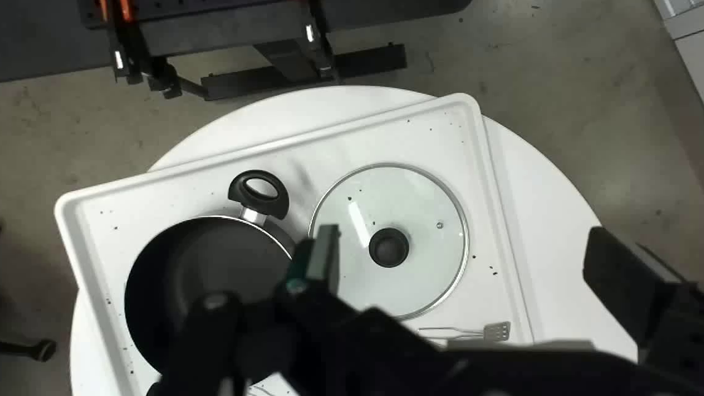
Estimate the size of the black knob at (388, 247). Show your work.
True span: about 5.9 cm
Edges: (369, 247), (409, 247)
Span in the image = 409 - 369 = 40 px
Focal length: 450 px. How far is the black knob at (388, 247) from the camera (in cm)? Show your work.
Depth = focal length * true span / span in the image = 450 * 5.9 / 40 = 66.4 cm
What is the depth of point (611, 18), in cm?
135.1
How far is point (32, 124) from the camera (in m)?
1.494
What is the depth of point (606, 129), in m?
1.384
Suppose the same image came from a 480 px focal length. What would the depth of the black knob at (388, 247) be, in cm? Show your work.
Depth = focal length * true span / span in the image = 480 * 5.9 / 40 = 70.8 cm
